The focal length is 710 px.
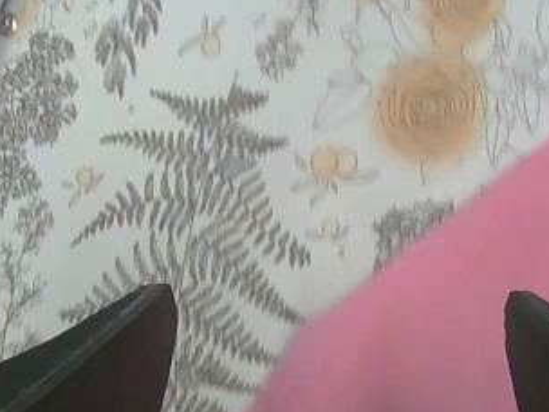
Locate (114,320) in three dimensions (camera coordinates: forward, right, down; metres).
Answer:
(0.123, -0.027, 0.019)

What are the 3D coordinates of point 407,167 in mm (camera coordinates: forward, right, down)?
(253, 48, -14)

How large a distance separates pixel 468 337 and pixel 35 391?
0.18 metres

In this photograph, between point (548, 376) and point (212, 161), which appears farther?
point (212, 161)

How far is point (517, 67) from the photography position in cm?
24.3

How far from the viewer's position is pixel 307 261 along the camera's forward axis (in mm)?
261

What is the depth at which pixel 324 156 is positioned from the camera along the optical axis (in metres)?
0.26

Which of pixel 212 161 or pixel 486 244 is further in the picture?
pixel 212 161

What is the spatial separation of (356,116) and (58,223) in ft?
0.42

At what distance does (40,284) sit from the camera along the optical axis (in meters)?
0.30

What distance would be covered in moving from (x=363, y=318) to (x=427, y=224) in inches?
1.59

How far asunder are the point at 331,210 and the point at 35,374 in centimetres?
17.2

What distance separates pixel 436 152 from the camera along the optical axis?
25.0 centimetres

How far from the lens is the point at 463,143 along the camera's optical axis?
0.810 ft

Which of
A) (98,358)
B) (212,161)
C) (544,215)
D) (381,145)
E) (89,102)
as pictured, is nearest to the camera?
(98,358)

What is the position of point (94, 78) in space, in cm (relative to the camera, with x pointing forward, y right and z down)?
(29.8, -7.3, -5.2)

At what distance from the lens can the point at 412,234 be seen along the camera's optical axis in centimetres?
24.9

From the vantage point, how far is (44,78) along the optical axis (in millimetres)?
306

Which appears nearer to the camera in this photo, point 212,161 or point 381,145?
point 381,145

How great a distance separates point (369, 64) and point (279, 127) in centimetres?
4.1

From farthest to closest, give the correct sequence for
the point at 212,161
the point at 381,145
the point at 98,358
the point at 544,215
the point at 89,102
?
1. the point at 89,102
2. the point at 212,161
3. the point at 381,145
4. the point at 544,215
5. the point at 98,358

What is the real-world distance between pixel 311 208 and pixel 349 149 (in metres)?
0.03

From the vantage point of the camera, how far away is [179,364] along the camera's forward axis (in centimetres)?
27.3
